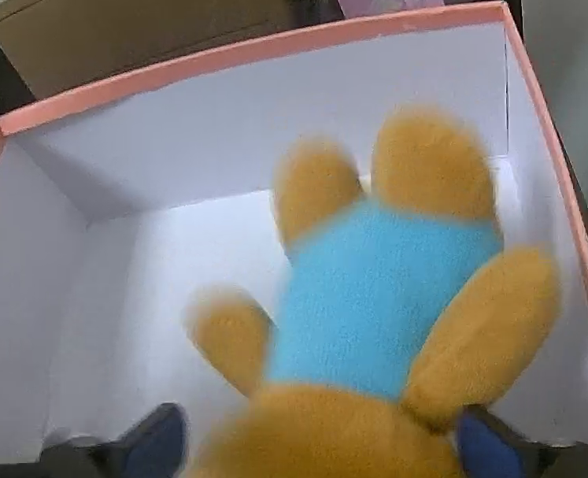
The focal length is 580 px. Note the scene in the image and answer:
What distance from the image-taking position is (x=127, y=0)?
59.9 centimetres

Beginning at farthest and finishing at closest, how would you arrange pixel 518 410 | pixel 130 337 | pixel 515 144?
pixel 130 337 > pixel 515 144 > pixel 518 410

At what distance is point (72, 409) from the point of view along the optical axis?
0.315m

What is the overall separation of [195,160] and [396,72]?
13.0 centimetres

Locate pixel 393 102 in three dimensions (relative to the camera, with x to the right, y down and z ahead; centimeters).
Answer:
(5.2, -7.2, 30.1)

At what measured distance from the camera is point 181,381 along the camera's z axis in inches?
12.26

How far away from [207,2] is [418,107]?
41.1 centimetres

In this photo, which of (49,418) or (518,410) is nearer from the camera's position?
(518,410)

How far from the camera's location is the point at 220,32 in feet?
2.171

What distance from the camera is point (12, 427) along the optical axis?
0.282 metres

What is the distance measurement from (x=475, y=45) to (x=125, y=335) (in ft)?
0.825

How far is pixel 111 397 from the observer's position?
0.318 meters

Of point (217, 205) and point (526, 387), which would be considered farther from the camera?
point (217, 205)

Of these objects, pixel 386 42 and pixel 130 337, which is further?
pixel 130 337

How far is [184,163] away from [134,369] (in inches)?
4.89

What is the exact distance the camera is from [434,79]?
28.3 centimetres

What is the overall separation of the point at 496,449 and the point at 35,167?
319 millimetres

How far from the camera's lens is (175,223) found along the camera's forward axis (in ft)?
1.220

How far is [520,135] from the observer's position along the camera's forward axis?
270 millimetres

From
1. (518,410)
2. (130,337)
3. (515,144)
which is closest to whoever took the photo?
(518,410)

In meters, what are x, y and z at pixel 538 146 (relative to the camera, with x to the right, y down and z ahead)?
(0.100, -0.040, 0.226)

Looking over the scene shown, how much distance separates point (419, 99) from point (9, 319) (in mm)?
252

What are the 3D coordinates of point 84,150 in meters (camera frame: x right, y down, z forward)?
(-0.124, -0.054, 0.331)
